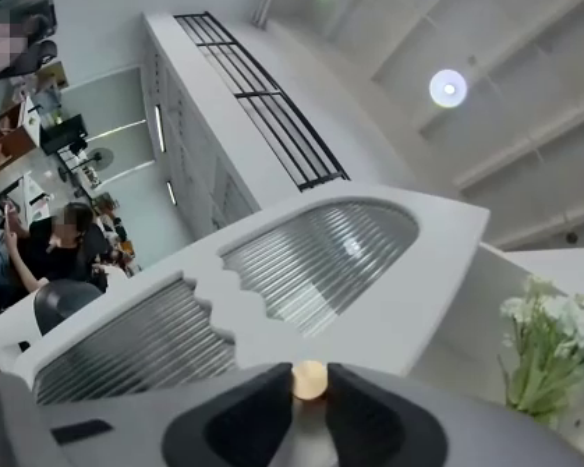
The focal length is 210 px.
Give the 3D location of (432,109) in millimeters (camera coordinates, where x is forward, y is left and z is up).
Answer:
(3077, -2452, 2312)

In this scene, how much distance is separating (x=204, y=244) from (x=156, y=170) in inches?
314.61

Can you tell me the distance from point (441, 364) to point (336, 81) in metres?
4.645

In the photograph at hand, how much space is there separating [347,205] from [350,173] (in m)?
2.738

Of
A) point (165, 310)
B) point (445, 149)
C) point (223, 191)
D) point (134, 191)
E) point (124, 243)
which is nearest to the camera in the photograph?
point (165, 310)

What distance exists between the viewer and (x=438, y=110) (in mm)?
3009

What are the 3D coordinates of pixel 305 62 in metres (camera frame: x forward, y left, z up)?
(3.508, -0.200, 3.297)

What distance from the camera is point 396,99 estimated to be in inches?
137.23

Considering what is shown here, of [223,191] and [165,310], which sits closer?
[165,310]

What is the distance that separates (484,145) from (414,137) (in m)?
1.332

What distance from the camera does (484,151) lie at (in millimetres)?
2851

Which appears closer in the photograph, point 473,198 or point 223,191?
point 223,191

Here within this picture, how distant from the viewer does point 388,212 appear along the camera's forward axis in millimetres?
307

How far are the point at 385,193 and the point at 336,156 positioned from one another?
2761 millimetres

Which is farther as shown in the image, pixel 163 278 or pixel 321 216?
pixel 321 216

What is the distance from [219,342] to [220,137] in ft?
7.246

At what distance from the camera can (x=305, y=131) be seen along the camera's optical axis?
2.738 metres

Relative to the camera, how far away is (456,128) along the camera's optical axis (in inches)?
121.23

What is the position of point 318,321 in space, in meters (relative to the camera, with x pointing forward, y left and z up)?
(0.161, -0.021, -0.072)

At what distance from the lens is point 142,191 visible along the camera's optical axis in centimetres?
620.2

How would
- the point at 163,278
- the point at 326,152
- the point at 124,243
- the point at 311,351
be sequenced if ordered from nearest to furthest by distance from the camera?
the point at 311,351
the point at 163,278
the point at 326,152
the point at 124,243

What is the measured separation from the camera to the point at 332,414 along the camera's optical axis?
0.084 meters

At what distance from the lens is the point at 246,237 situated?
0.292m
